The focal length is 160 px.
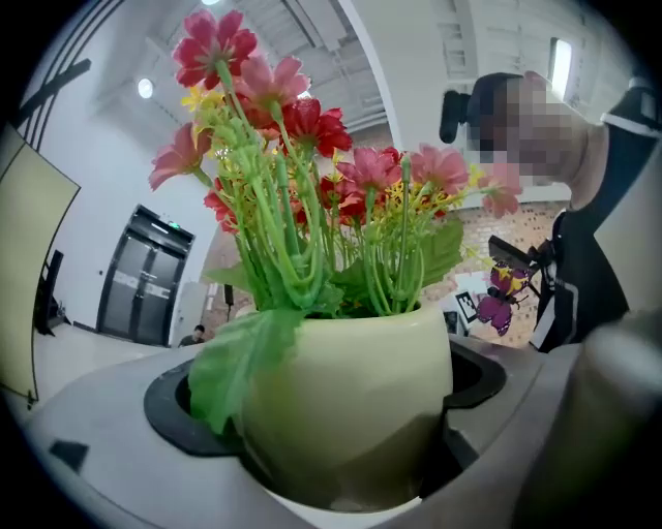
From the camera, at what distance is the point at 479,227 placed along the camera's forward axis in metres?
1.340

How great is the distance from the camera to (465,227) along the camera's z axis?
1414 mm

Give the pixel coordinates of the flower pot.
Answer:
(345,399)

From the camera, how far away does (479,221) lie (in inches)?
53.61

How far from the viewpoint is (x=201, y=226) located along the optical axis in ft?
12.778

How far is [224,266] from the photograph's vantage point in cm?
319.1

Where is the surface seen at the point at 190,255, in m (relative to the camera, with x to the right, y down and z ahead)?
(-4.167, -0.196, 3.575)

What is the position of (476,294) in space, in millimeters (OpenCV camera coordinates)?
(1317, 305, 1161)

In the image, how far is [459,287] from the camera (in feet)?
4.127

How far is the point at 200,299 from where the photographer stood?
3.078m

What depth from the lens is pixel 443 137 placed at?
87.6 cm
